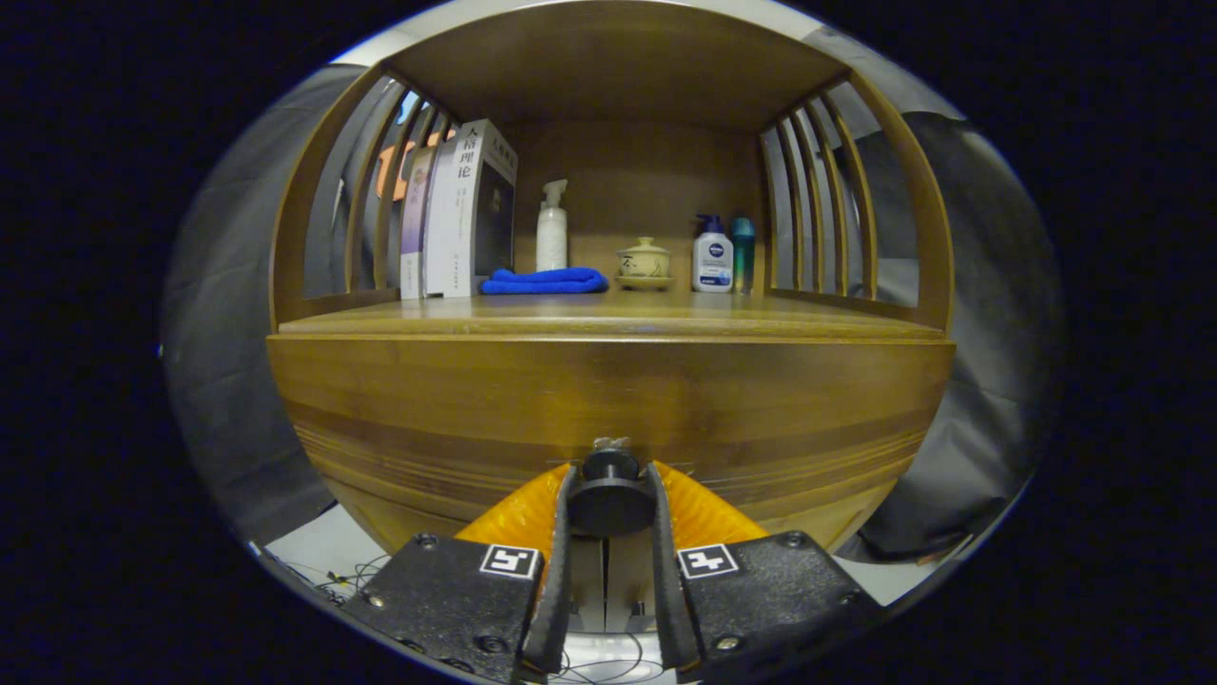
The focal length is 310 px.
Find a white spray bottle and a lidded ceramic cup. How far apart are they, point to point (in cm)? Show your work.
White spray bottle: at (552, 228), depth ≈ 41.3 cm
Lidded ceramic cup: at (644, 263), depth ≈ 39.5 cm
Offset across the image ≈ 14.8 cm
Depth offset = 41.3 − 39.5 = 1.8 cm
Straight-line distance = √(offset across the image² + depth offset²) = √(14.8² + 1.8²) = 14.9 cm
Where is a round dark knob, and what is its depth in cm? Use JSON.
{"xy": [609, 493], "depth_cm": 10.2}
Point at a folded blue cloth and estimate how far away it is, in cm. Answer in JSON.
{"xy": [544, 281], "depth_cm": 33.3}
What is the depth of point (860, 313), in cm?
22.3
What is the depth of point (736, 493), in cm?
14.6
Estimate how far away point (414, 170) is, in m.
0.262
